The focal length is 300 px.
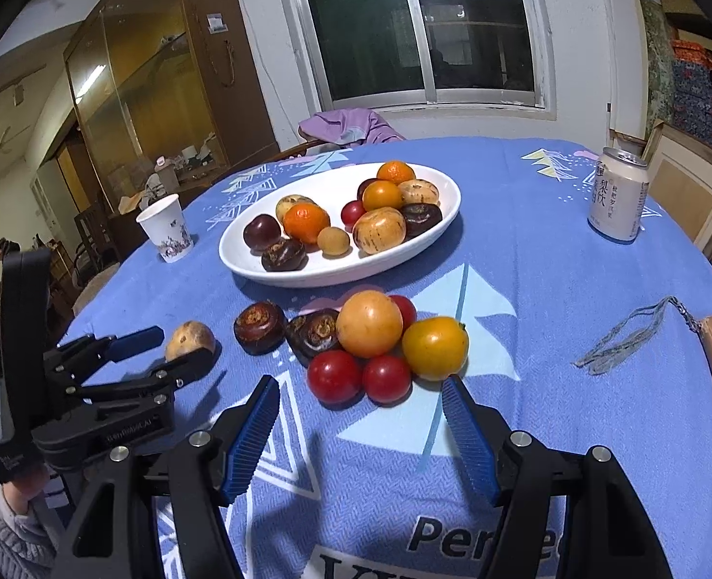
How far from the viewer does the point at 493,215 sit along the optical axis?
0.972 ft

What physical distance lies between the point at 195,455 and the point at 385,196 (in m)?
0.25

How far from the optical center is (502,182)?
14.12 inches

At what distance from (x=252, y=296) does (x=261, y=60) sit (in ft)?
4.90

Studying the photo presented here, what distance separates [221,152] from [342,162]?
2.937 ft

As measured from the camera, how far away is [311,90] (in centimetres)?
126.5

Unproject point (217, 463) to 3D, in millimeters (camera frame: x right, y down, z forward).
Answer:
(-40, 48, 67)

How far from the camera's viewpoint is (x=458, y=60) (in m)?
1.03

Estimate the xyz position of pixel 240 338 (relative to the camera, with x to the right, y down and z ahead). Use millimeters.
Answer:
(-85, 35, 207)

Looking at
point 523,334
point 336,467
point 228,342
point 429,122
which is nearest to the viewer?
point 336,467

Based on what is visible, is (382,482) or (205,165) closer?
(382,482)

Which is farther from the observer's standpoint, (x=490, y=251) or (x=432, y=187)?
(x=432, y=187)

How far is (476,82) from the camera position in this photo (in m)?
1.09

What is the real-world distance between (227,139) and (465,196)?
1.16 metres

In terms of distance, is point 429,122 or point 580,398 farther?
point 429,122

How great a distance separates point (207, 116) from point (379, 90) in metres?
0.84

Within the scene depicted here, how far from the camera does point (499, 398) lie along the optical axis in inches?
5.76

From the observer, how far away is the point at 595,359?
14.4cm

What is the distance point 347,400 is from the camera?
0.17 meters

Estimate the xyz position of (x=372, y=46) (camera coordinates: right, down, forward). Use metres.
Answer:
(0.071, -1.200, 1.114)

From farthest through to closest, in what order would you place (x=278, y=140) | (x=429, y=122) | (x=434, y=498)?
(x=278, y=140) > (x=429, y=122) > (x=434, y=498)

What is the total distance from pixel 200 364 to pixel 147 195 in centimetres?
149.5

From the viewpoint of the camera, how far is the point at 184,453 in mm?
66
